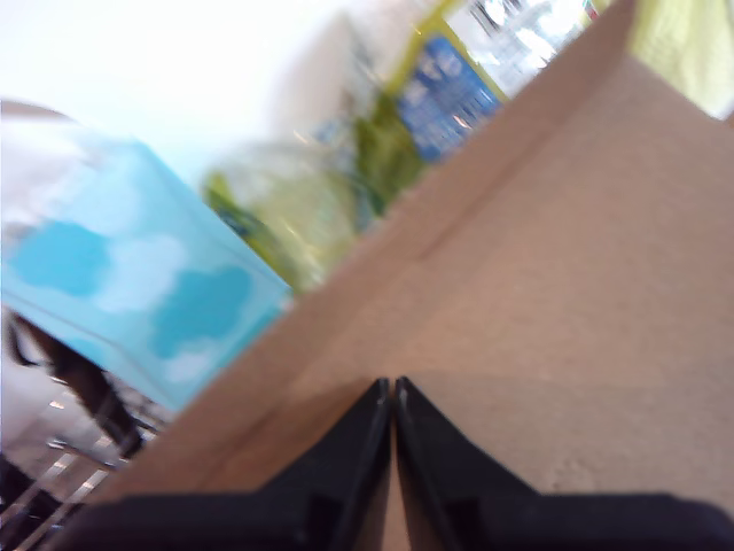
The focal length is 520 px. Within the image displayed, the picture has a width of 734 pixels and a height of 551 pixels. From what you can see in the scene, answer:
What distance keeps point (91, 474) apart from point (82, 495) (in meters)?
0.018

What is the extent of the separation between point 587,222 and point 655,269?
0.83 inches

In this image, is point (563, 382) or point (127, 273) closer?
point (563, 382)

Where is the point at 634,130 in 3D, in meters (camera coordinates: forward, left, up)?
(0.152, -0.076, 0.044)

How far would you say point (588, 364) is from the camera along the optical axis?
123 mm

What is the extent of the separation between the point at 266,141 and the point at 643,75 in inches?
10.32

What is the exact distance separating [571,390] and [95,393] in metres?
0.348

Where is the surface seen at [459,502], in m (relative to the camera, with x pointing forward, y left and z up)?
(0.070, -0.011, -0.030)

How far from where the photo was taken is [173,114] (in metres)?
0.366

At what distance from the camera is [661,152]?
147 millimetres

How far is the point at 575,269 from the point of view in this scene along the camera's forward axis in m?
0.136

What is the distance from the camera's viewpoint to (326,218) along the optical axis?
1.150 ft

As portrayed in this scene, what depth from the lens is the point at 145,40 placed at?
0.349 meters

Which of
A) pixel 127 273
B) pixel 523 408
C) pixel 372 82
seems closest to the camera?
pixel 523 408

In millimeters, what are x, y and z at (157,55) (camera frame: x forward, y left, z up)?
(353, 147, 153)

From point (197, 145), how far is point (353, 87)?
123mm

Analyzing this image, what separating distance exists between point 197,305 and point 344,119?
0.157 metres

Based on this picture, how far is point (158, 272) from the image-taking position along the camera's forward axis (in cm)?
27.9

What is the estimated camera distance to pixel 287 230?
1.174 ft

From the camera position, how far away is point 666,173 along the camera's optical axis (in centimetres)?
14.4

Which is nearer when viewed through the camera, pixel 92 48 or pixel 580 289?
pixel 580 289

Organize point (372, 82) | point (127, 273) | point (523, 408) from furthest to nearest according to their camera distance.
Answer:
point (372, 82), point (127, 273), point (523, 408)
